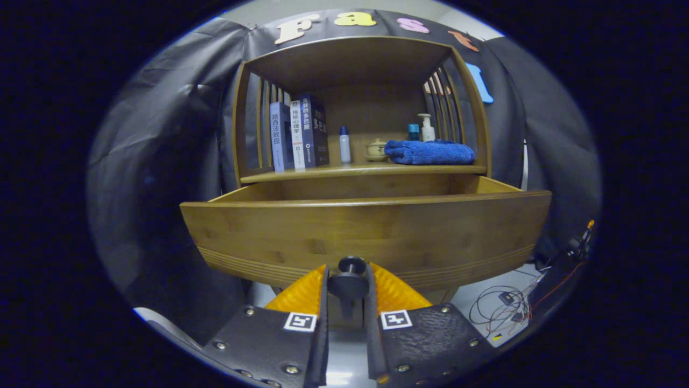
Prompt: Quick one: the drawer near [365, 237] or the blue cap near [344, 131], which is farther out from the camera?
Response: the blue cap

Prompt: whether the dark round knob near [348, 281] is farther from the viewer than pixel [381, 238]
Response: no

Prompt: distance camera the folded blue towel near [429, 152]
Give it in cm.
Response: 30.4 cm

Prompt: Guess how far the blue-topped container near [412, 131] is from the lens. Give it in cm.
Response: 51.2 cm

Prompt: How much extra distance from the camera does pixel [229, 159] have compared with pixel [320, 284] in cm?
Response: 49.0 cm

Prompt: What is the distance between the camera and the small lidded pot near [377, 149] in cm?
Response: 51.3 cm

